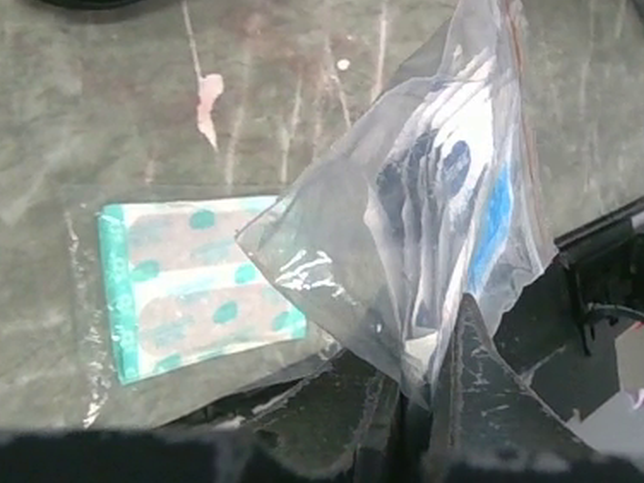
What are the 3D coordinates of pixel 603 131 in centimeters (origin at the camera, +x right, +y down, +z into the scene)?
(22.5, -8.9, 56.2)

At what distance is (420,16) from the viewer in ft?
1.373

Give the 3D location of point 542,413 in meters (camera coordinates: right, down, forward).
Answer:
(0.025, 0.020, 0.082)

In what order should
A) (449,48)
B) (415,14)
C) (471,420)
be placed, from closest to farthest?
(471,420) < (449,48) < (415,14)

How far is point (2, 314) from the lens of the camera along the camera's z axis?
0.274 m

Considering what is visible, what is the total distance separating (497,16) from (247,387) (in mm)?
221

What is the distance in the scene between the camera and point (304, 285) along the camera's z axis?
12.6 cm

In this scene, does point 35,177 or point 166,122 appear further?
point 166,122

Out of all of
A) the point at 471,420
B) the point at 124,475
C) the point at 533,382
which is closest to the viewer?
the point at 124,475

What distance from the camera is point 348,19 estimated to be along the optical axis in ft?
1.254

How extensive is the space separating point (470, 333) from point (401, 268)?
1.7cm

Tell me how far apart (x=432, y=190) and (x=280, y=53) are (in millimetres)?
235

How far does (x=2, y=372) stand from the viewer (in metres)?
0.274

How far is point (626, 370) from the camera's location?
563 millimetres

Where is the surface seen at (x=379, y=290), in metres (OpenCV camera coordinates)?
(0.010, 0.008, 0.120)

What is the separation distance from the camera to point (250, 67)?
0.342 metres

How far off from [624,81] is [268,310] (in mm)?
410

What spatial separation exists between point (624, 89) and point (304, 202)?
53.7 centimetres

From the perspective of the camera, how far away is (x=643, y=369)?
0.582 metres

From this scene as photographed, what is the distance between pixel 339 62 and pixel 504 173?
0.237 m

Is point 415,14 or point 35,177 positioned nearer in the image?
point 35,177

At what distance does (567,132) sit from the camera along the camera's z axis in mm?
523
